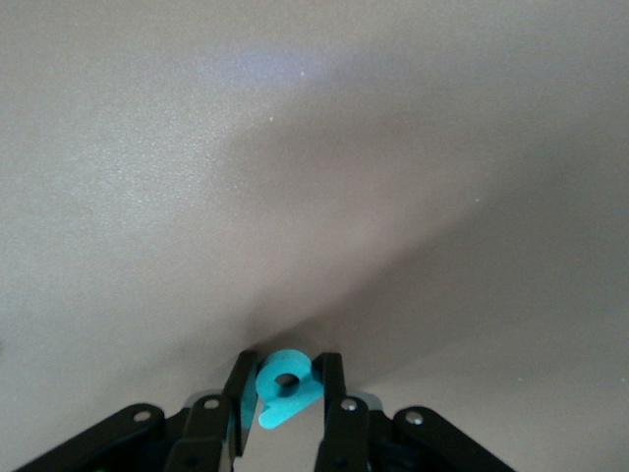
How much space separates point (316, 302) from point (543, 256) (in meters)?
0.089

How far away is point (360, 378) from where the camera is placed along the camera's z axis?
0.159 metres

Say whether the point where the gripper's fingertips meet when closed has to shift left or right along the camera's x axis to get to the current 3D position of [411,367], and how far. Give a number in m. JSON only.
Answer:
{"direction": "right", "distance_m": 0.050}

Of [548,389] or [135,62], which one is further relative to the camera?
[548,389]

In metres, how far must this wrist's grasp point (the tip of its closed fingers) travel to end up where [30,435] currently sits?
0.120

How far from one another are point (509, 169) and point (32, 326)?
19.9cm

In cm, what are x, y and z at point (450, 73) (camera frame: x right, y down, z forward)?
(4.6, -5.7, 13.1)

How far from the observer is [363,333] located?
15.4 centimetres

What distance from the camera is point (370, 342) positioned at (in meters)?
0.155

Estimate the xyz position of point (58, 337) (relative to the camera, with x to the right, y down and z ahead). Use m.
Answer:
(-0.108, 0.042, 0.157)

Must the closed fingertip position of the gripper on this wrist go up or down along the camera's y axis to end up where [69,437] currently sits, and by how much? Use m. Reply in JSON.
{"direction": "down", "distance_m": 0.029}

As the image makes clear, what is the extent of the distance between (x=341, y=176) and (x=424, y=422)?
0.084m

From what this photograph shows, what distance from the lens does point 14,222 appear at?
5.74 inches

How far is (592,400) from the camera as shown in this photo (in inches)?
6.31

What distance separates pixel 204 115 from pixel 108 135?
3.7 centimetres

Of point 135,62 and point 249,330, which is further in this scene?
point 249,330

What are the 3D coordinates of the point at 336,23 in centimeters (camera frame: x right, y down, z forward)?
(0.7, -7.3, 12.8)

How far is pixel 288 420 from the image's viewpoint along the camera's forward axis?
0.533 ft

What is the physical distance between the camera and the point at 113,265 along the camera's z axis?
14.9 cm

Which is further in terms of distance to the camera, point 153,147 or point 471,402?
point 471,402

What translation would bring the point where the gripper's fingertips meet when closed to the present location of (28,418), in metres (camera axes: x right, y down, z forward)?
(-0.116, 0.020, 0.002)

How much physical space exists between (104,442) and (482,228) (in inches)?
5.47

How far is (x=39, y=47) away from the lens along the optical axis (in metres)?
0.131

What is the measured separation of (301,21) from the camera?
0.421ft
